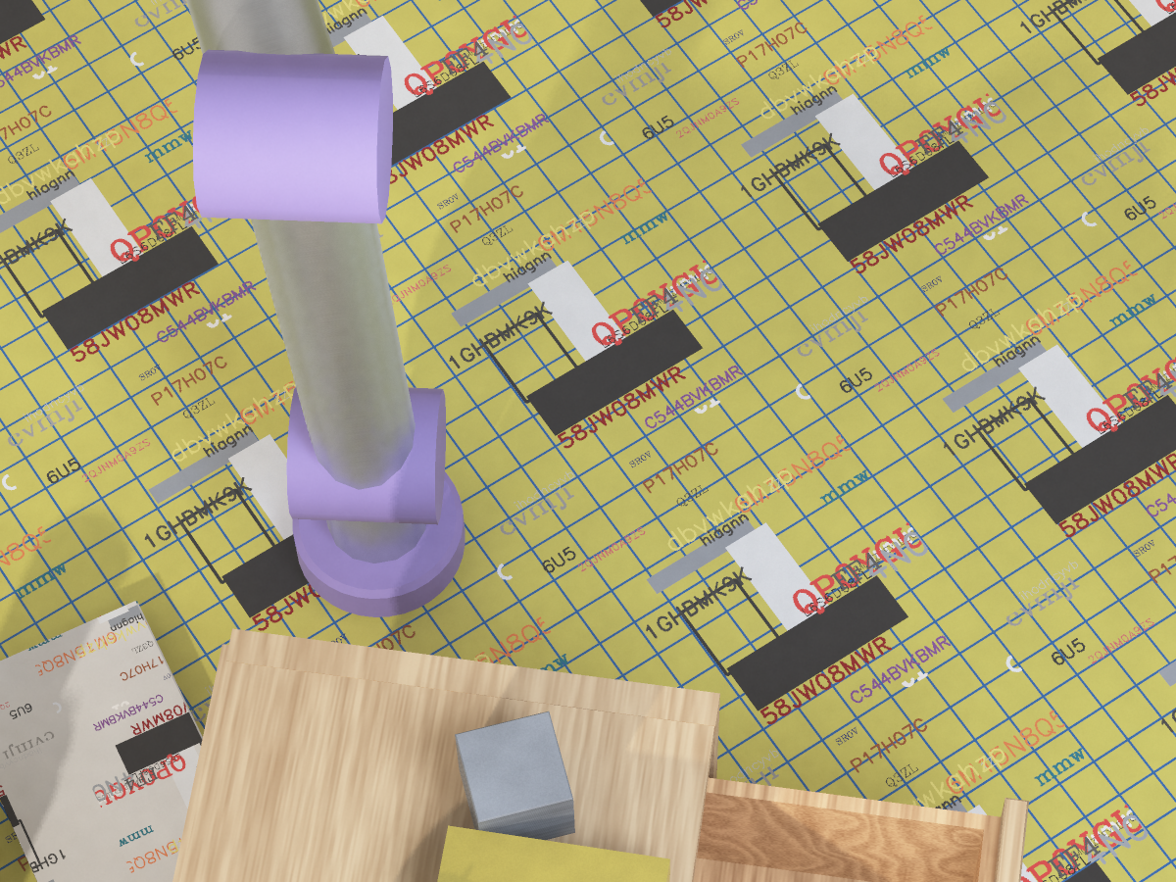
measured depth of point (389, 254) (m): 2.39
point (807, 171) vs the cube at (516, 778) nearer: cube at (516, 778)
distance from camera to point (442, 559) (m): 2.25
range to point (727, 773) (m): 2.23
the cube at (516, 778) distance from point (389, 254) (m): 0.61
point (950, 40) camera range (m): 2.45
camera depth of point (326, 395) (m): 2.02
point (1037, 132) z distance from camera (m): 2.42
